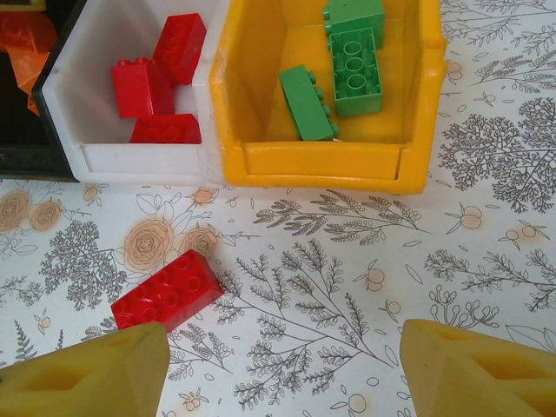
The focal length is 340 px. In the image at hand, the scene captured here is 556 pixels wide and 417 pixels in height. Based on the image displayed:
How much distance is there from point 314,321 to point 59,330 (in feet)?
0.59

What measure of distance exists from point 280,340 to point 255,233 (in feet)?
0.23

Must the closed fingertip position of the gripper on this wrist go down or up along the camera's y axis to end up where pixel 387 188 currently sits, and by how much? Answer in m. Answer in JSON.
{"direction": "up", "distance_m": 0.047}

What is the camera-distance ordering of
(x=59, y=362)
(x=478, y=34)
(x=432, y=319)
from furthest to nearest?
(x=478, y=34), (x=432, y=319), (x=59, y=362)

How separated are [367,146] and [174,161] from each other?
123 mm

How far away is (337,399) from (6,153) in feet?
0.97

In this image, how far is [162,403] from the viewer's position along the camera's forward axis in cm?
20.2

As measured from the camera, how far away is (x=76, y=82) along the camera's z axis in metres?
0.23

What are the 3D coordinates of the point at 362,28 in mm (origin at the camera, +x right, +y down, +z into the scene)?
(60, -132, 247)

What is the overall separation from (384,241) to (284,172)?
75 mm

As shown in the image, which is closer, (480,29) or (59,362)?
(59,362)

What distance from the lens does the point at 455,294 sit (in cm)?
18.9

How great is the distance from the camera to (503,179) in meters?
0.21

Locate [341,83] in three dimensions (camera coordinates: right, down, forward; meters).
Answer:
(0.045, -0.091, 0.247)

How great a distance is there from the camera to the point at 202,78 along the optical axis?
19.1 cm

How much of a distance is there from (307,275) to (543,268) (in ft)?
0.43

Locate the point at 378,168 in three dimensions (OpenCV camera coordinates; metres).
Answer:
(0.055, -0.022, 0.190)

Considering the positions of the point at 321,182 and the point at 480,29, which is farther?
the point at 480,29

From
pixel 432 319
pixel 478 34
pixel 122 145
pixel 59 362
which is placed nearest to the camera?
pixel 59 362

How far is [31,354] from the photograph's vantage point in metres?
0.23

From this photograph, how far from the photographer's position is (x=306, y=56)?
11.03 inches

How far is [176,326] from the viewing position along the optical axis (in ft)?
0.71

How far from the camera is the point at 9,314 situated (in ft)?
0.83

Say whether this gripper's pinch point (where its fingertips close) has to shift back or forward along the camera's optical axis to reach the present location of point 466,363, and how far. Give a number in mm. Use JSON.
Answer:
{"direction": "back", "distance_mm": 27}

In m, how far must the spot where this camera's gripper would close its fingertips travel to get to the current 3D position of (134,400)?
0.04

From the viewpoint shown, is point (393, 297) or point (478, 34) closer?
point (393, 297)

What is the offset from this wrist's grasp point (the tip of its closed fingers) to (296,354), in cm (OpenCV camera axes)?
(0.8, 4.9, 10.3)
